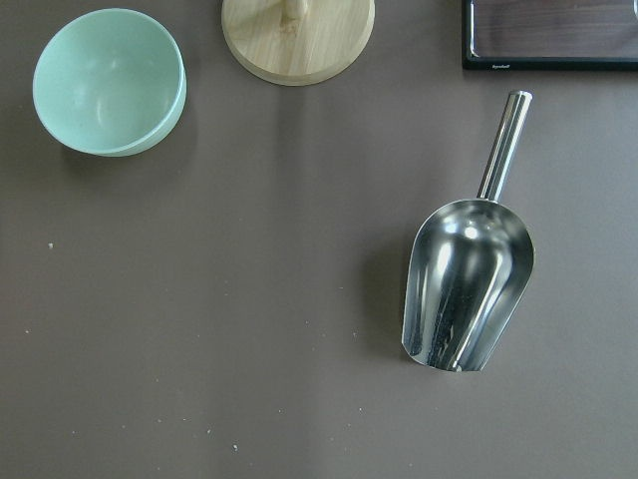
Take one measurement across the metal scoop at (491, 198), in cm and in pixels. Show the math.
Real span ≈ 23.6 cm
Endpoints: (436, 367), (527, 93)
Span in the image = √((527 - 436)² + (367 - 93)²) = 289 px
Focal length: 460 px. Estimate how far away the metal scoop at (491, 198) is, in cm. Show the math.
Depth = focal length × real span / span in the image = 460 × 23.6 / 289 = 37.6 cm
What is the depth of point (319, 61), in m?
0.440
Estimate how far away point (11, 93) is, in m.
0.465
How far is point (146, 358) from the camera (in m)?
0.417
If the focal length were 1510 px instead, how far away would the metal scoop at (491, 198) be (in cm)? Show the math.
Depth = focal length × real span / span in the image = 1510 × 23.6 / 289 = 123.3 cm
